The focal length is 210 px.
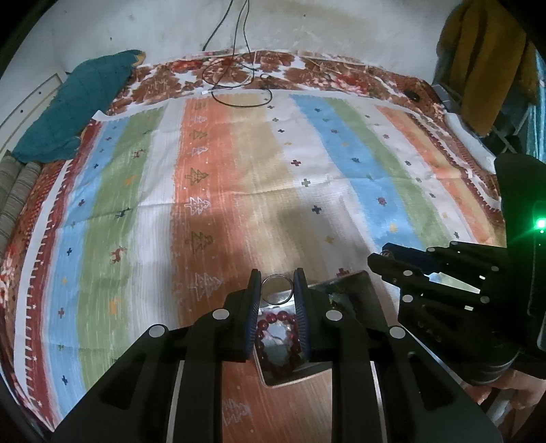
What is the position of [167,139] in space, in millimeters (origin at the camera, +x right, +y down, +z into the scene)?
(-244, -190, 396)

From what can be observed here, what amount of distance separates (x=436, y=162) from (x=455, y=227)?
0.888 feet

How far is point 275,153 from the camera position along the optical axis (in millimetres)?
405

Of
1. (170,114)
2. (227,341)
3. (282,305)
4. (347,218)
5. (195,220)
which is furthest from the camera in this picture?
(170,114)

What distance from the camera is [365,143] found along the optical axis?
474 mm

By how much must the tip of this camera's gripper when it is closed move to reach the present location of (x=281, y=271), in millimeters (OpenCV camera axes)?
(6, 28, 147)

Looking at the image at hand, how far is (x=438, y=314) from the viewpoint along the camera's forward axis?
0.271ft

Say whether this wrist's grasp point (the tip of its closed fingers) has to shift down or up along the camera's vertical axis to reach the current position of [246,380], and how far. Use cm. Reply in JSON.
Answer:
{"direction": "down", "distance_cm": 14.4}

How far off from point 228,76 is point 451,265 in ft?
2.630

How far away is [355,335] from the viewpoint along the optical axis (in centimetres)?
6.5

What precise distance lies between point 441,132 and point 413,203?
2.192ft

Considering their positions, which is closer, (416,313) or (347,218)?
(416,313)

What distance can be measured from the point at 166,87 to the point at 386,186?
74.9 cm

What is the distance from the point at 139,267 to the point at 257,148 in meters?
0.313

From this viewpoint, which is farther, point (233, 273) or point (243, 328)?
point (233, 273)

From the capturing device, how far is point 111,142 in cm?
39.0

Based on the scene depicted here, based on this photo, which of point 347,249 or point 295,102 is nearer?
point 347,249

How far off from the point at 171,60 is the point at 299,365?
1089mm

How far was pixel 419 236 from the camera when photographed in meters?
0.335

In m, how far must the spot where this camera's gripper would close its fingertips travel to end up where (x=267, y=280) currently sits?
0.139

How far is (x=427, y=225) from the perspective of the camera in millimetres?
353

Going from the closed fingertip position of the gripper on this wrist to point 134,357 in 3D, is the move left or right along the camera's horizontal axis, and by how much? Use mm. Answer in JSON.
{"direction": "left", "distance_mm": 48}

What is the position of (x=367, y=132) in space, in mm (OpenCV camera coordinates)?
(257, -263, 513)

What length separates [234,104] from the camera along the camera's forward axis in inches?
19.68

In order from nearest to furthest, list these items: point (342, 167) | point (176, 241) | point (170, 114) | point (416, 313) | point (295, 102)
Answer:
point (416, 313)
point (176, 241)
point (342, 167)
point (170, 114)
point (295, 102)

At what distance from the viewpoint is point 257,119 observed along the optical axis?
467 millimetres

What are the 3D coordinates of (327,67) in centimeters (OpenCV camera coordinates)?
(22.1, -68.3, 70.5)
